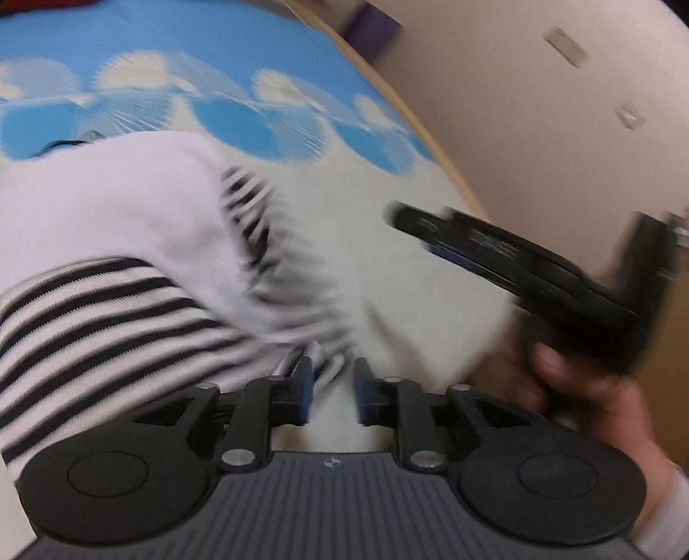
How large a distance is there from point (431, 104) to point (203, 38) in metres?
0.887

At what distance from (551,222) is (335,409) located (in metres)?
0.998

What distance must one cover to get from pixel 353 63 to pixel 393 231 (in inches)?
27.96

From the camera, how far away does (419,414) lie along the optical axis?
78 millimetres

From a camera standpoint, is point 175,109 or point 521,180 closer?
point 175,109

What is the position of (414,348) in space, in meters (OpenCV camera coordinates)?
(0.101, 0.081, 0.410)

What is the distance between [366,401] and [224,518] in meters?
0.063

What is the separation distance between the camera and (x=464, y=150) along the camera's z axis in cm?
102.7

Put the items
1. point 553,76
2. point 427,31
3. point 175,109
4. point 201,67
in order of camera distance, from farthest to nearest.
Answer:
point 427,31, point 553,76, point 201,67, point 175,109

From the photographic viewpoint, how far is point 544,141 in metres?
0.830

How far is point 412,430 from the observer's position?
69 mm

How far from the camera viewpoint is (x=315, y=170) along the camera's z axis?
18.36 inches

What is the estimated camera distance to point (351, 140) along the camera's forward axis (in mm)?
589

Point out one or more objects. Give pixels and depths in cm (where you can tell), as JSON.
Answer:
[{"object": "blue-and-cream bedsheet", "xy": [388, 267], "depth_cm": 45.7}, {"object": "black-and-white striped garment", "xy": [86, 319]}]

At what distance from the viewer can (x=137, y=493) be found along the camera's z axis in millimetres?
41

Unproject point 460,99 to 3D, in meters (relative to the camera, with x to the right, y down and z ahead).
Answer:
(0.456, -0.701, 0.972)

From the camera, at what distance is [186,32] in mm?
461

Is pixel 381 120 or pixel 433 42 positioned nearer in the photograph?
pixel 381 120
